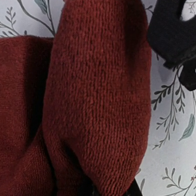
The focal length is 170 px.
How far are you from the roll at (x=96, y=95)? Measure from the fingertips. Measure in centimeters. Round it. about 6 cm
